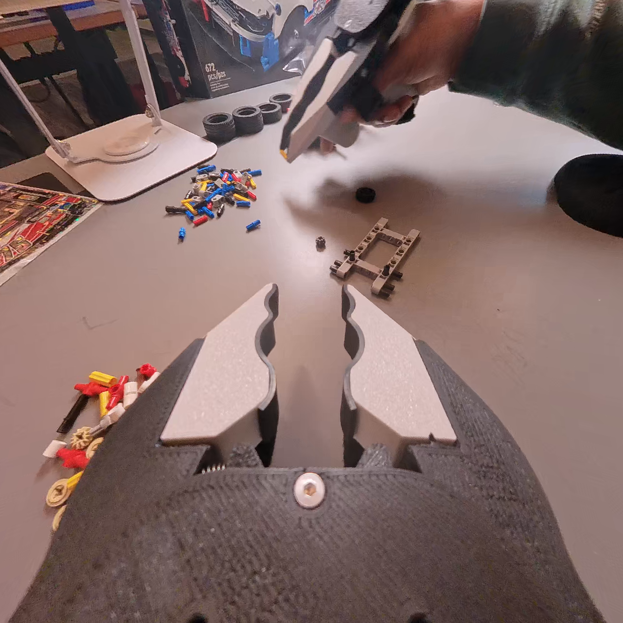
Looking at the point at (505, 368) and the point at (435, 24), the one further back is the point at (435, 24).
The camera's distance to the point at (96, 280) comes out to 0.24 m.
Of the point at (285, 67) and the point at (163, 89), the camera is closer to the point at (285, 67).
